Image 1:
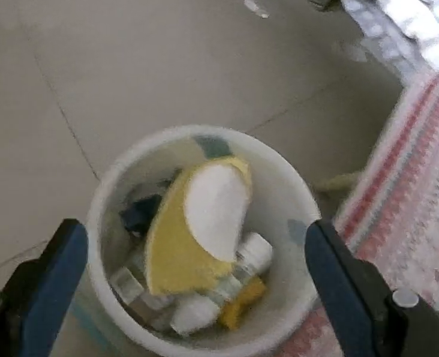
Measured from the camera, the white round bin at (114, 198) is 27.8 cm away.
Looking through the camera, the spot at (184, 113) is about 64.1 cm away.
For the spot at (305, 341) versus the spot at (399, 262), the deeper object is the spot at (399, 262).
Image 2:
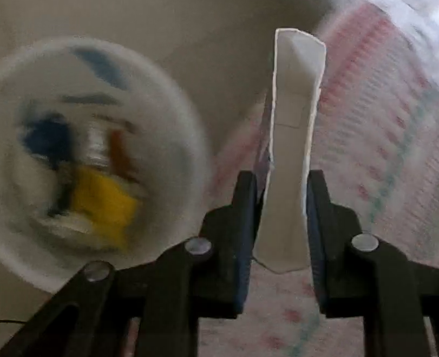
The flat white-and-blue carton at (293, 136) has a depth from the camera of 12.1 cm.
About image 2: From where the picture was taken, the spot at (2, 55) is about 44.5 cm away.
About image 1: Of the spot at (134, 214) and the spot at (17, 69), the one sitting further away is the spot at (17, 69).
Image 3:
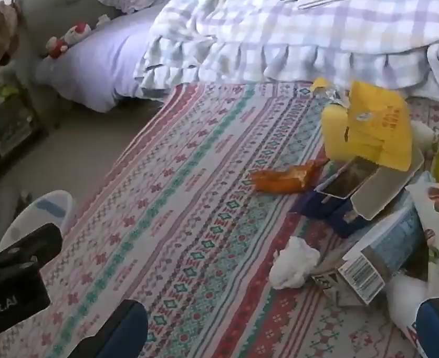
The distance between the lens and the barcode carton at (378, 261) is 18.5 cm.
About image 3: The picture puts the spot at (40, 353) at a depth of 26.4 cm.
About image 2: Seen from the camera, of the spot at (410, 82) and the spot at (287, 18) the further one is the spot at (287, 18).
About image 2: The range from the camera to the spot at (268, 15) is 68.8 cm.
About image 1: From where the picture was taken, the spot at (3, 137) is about 51.4 cm away.
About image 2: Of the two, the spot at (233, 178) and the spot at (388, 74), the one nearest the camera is the spot at (233, 178).
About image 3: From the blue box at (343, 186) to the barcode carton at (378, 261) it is 6.7 cm.
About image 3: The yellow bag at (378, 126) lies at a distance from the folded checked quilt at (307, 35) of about 21.2 cm.
